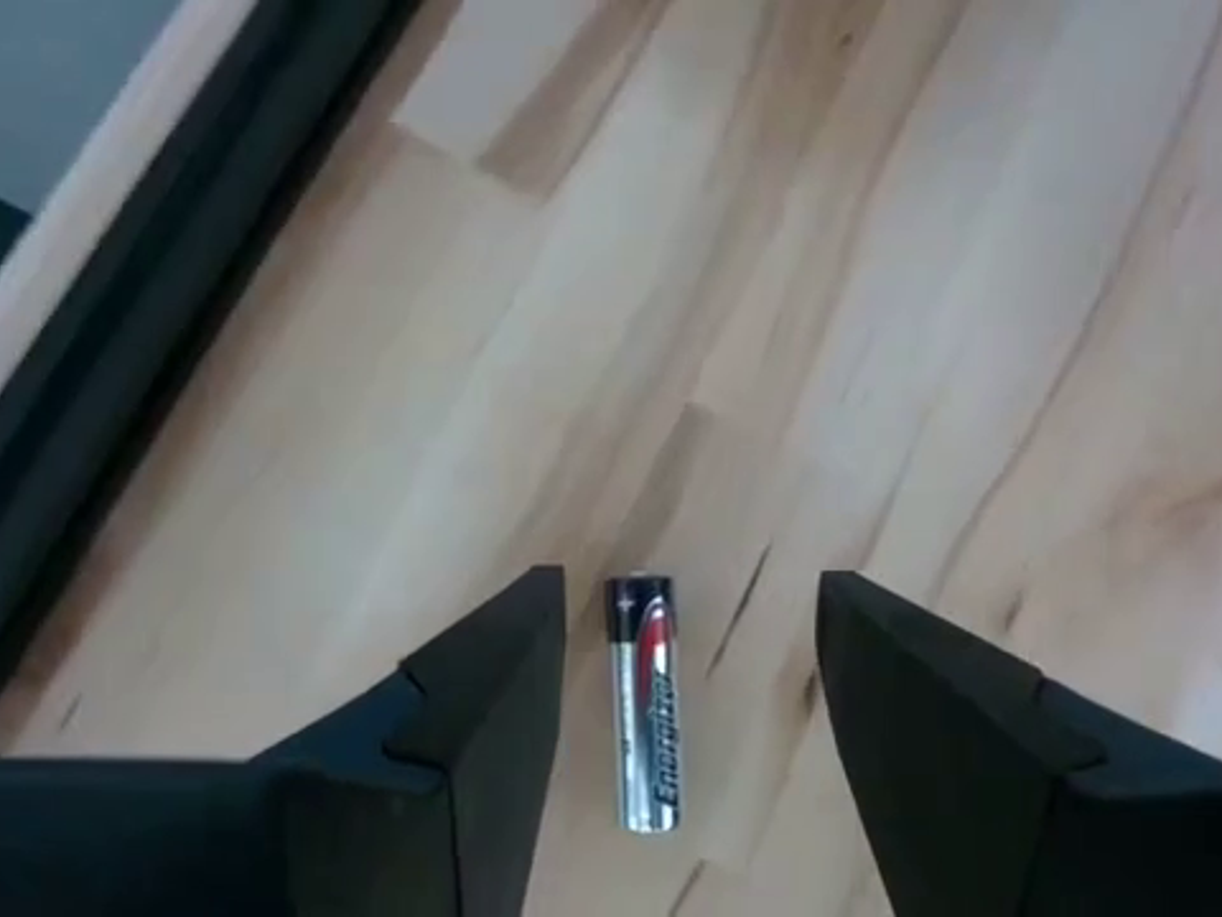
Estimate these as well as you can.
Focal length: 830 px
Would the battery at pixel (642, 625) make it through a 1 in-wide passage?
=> Yep.
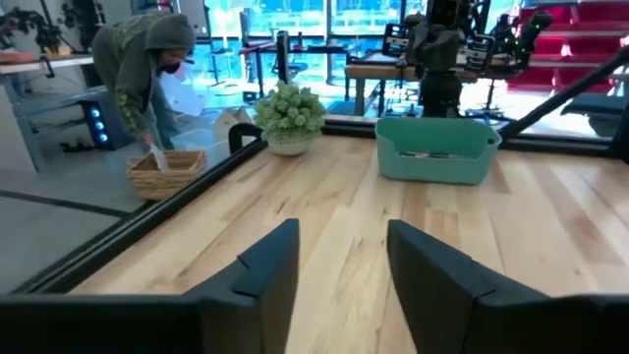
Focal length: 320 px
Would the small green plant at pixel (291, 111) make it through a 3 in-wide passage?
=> Nope.
